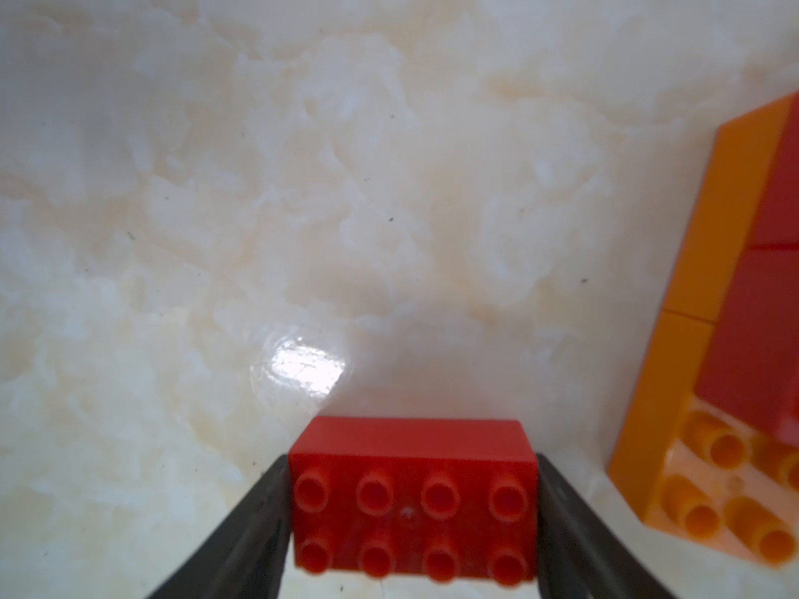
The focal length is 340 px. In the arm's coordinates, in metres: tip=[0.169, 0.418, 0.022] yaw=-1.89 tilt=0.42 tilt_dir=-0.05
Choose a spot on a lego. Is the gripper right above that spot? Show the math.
Lego: pixel (417, 495)
Spot straight below the gripper: (414, 481)
Offset right in the picture ≈ 0.003 m
Offset up in the picture ≈ 0.007 m (measured in the arm's xy plane; from this camera angle, the point appears below the landing spot)
Picture right, in the arm's axes = (cos(yaw), sin(yaw)) = (cos(-1.89), sin(-1.89)) = (-0.314, -0.949)
Picture up, in the arm's axes = (-sin(yaw), cos(yaw)) = (0.949, -0.314)
Move = offset right × picture right + offset up × picture up = 0.003 × (-0.314, -0.949) + 0.007 × (0.949, -0.314) = (0.006, -0.005) m
Target = tip + move = (0.169, 0.418) + (0.006, -0.005) = (0.175, 0.413) m
Distance to move = √(0.006² + (-0.005)²) = 0.008 m
Lined up (within 0.02 m)? 0.008 < 0.02, so yes
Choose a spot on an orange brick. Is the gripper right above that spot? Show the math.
Orange brick: pixel (746, 142)
Spot straight below the gripper: (414, 481)
Offset right in the picture ≈ 0.078 m
Offset up in the picture ≈ 0.085 m
Picture right, in the arm's axes = (cos(yaw), sin(yaw)) = (cos(-1.89), sin(-1.89)) = (-0.314, -0.949)
Picture up, in the arm's axes = (-sin(yaw), cos(yaw)) = (0.949, -0.314)
Move = offset right × picture right + offset up × picture up = 0.078 × (-0.314, -0.949) + 0.085 × (0.949, -0.314) = (0.056, -0.101) m
Target = tip + move = (0.169, 0.418) + (0.056, -0.101) = (0.225, 0.317) m
Distance to move = √(0.056² + (-0.101)²) = 0.115 m
Lined up (within 0.02 m)? 0.115 ≥ 0.02, so no
